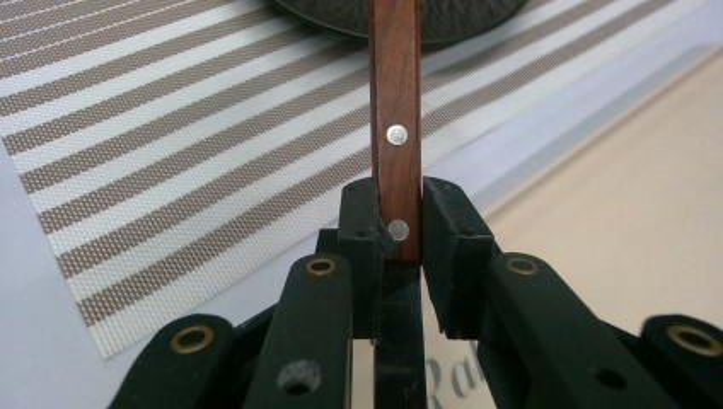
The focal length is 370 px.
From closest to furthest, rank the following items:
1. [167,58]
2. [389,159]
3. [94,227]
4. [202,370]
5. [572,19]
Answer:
[202,370] → [389,159] → [94,227] → [167,58] → [572,19]

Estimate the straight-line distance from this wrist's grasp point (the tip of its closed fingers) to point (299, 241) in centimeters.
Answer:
6.9

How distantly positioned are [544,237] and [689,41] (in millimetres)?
213

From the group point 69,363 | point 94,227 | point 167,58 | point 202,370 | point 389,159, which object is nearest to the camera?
point 202,370

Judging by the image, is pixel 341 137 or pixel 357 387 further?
pixel 341 137

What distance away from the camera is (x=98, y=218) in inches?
6.36

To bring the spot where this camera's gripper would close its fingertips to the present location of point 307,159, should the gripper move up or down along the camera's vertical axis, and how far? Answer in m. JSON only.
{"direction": "up", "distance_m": 0.029}

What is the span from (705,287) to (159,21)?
323 mm

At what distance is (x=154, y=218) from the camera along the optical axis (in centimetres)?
16.5

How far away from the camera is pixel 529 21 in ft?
0.81

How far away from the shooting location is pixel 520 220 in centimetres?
18.5

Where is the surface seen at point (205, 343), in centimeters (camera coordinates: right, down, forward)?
(-2.5, 2.2, 5.9)

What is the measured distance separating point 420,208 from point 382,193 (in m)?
0.01

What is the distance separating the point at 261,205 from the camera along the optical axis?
17.3 cm

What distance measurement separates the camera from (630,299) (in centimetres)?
17.7

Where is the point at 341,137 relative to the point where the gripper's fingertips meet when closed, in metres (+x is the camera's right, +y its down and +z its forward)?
(-0.020, -0.041, 0.081)

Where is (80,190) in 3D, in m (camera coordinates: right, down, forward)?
(-0.126, -0.006, 0.165)

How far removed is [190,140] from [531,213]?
0.17 meters

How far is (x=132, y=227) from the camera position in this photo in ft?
0.53

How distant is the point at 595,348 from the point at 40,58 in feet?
0.85

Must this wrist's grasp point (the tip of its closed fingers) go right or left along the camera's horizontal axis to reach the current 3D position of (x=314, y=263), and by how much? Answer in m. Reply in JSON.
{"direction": "left", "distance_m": 0.020}

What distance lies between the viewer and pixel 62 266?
0.15 m

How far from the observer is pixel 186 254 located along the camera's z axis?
0.526 feet

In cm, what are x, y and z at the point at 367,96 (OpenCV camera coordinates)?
(0.4, -6.0, 20.5)

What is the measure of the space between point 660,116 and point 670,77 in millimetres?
45

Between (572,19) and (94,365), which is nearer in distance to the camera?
(94,365)

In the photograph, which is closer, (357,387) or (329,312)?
(329,312)
